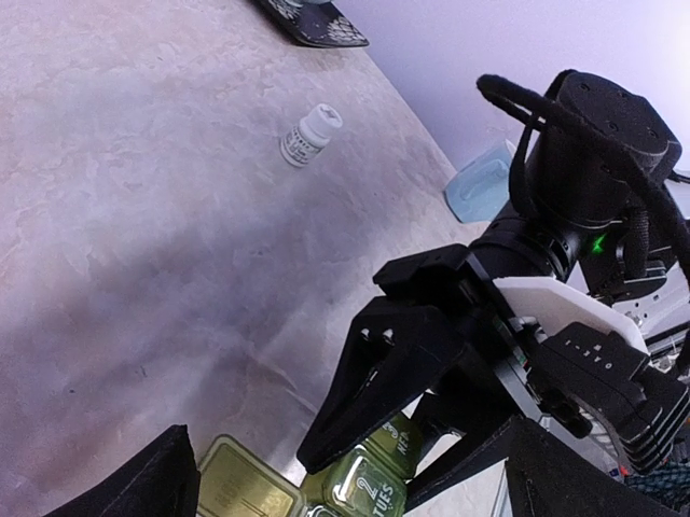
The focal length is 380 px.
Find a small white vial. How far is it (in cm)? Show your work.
Location: (309, 135)
Edge pixels: (298, 123), (323, 147)
Apparent span = sqrt((323 - 298)^2 + (147 - 123)^2) = 35 px
Physical span ≈ 2.7 cm
Distance from the camera = focal length * physical span / apparent span = 380 * 2.7 / 35 = 29.3 cm
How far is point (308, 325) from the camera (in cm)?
24.3
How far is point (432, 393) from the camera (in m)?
0.19
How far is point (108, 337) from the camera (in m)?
0.15
